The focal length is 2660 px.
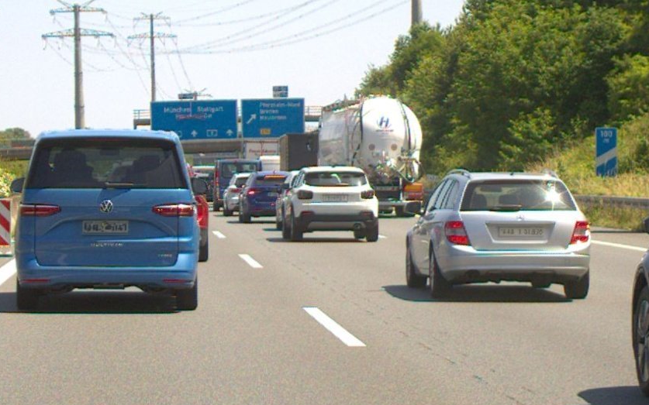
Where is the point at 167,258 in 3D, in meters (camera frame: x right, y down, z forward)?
(-1.58, 0.56, 26.67)

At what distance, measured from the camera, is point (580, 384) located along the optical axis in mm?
18279

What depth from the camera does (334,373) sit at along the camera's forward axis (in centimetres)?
1891

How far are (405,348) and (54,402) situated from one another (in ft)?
18.0

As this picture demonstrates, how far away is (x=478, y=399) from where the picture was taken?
1713cm

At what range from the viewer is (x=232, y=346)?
71.5ft

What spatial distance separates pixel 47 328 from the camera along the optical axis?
79.1ft

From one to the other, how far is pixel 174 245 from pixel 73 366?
23.8 feet

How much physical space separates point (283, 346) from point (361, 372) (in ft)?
9.02

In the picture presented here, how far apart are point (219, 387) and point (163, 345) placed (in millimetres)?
4013

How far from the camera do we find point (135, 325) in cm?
2444

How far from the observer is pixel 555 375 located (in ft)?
62.5

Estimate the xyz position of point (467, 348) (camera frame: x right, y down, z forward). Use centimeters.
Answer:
(114, 117, 2148)

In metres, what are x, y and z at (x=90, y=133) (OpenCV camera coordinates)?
(-2.35, -0.69, 26.57)

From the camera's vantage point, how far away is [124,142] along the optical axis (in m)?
26.7

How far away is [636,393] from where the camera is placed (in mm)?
17530

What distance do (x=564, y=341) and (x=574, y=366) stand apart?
9.56 feet
